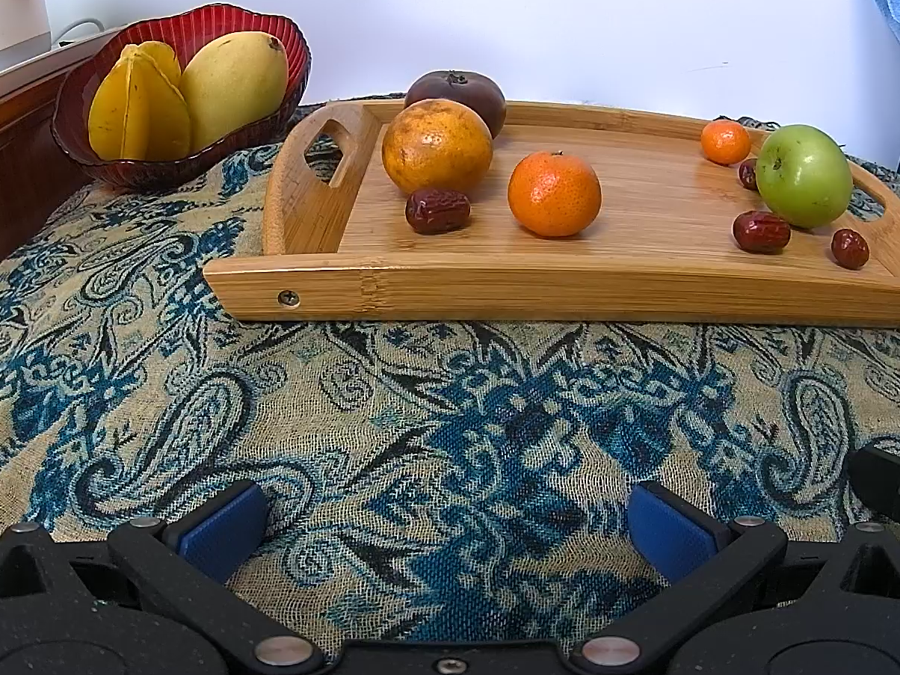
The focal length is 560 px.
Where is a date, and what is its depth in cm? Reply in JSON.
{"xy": [434, 212], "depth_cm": 23.9}
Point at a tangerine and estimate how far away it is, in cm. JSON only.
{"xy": [555, 192], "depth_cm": 22.8}
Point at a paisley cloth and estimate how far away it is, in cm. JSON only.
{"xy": [446, 475], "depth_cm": 15.6}
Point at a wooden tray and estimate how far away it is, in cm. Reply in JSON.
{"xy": [654, 202], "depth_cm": 28.6}
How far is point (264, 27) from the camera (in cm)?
41.3
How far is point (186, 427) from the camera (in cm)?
16.9
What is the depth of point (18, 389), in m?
0.182
